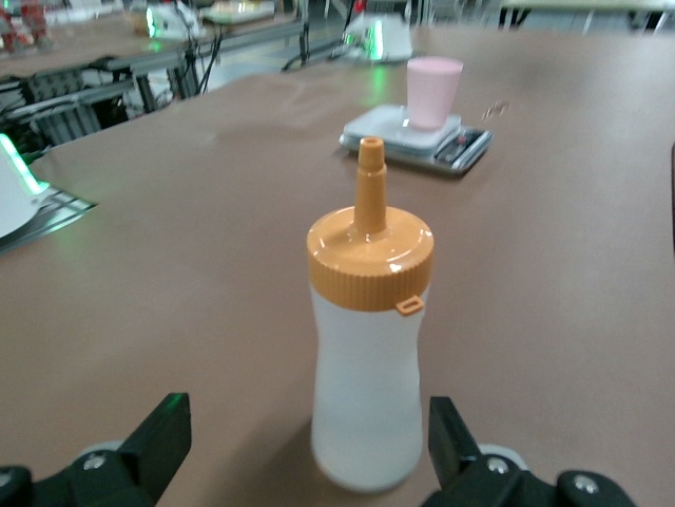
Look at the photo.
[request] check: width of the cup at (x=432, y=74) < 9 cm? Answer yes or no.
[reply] yes
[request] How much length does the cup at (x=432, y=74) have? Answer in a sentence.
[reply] The overall length of the cup at (x=432, y=74) works out to 9.8 cm.
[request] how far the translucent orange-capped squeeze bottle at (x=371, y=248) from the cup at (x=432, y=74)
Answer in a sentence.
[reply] In the real scene, the translucent orange-capped squeeze bottle at (x=371, y=248) and the cup at (x=432, y=74) are separated by 47.0 cm, point to point.
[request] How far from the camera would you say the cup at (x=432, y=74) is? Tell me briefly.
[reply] The camera depth at the cup at (x=432, y=74) is 54.6 cm.
